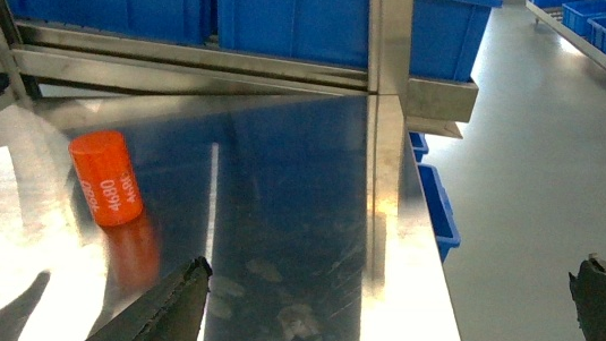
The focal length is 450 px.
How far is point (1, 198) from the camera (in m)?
0.48
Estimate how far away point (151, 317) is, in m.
0.08
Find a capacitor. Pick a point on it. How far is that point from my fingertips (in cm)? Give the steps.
Where the fingertips would meet: at (387, 271), depth ≈ 10.1 cm
Capacitor: at (105, 178), depth ≈ 41.8 cm
Forward = object depth − fingertip depth = 41.8 − 10.1 = 31.7 cm
Right of the fingertips ≈ -23.2 cm
Down from the fingertips ≈ -1.4 cm
Straight-line distance = √(forward² + right² + down²) = √(31.7² + (-23.2)² + (-1.4)²) = 39.3 cm
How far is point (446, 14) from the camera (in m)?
0.76
